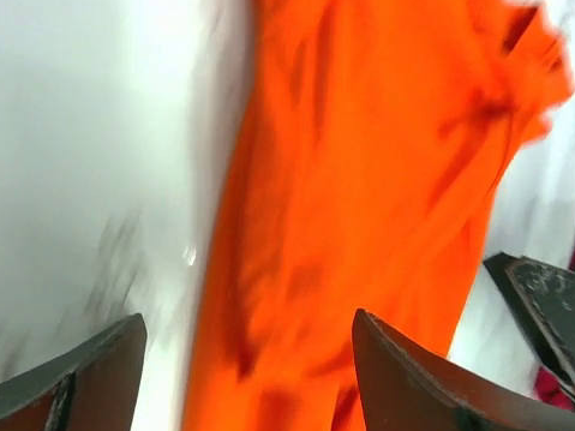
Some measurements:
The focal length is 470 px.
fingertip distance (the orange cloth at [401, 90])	13.6 cm
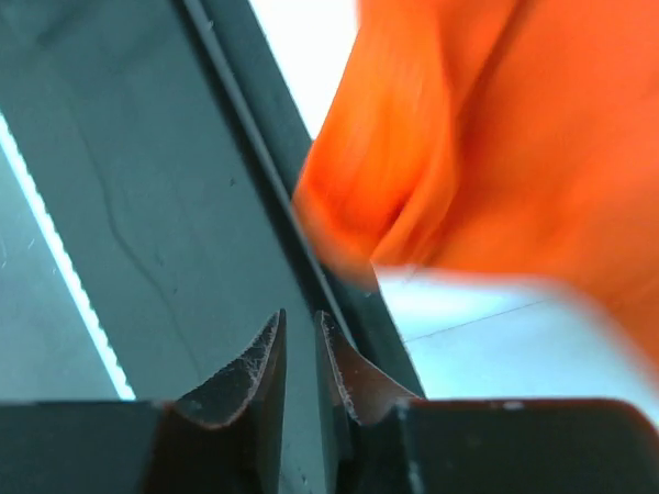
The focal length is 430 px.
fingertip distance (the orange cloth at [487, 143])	8.3 cm
